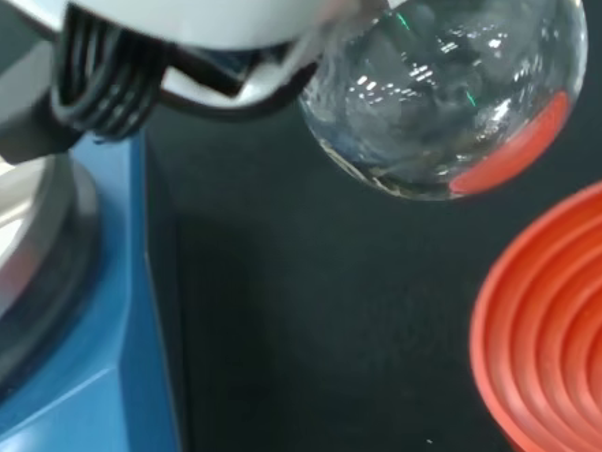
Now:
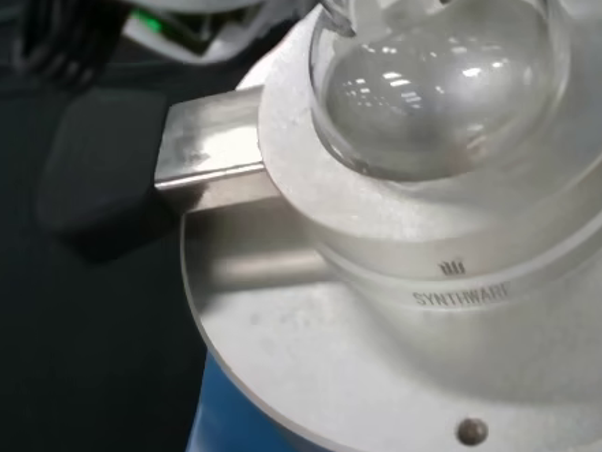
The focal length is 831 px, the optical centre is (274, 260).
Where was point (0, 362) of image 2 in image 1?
out of view
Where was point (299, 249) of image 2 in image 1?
out of view
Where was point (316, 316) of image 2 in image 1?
out of view
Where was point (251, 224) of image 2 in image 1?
out of view
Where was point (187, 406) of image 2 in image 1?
out of view
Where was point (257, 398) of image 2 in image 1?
out of view
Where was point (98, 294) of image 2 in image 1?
out of view
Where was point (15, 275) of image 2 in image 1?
out of view
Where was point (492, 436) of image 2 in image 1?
out of view
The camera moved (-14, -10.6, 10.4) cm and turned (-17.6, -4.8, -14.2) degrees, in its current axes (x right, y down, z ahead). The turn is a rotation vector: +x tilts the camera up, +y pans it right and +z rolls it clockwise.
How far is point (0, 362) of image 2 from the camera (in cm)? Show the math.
Match in image 1: out of view, so can't triangulate
Estimated depth ≈ 33.1 cm
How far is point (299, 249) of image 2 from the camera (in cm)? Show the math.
Match in image 1: out of view, so can't triangulate
Estimated depth ≈ 19.4 cm
